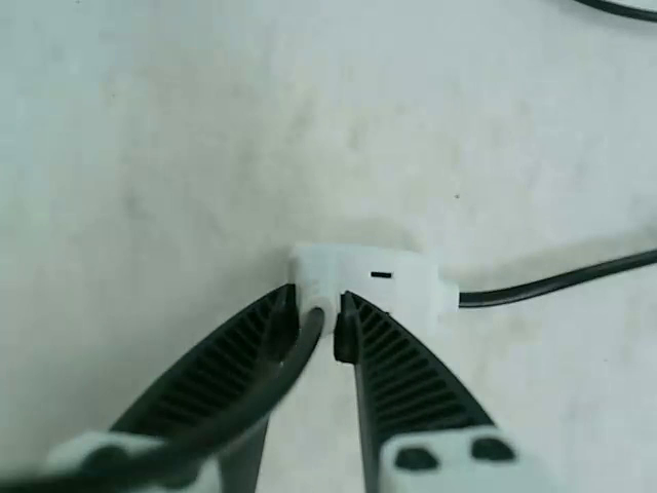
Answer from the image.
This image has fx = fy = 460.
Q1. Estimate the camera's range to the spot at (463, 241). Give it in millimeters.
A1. 165

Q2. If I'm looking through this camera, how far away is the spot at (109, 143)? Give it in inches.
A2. 6.8

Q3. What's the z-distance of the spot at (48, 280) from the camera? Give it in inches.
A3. 6.6

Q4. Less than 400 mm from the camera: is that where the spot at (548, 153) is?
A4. yes

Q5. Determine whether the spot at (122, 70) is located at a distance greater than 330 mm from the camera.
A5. no

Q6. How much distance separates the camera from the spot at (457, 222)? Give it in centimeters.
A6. 16.6

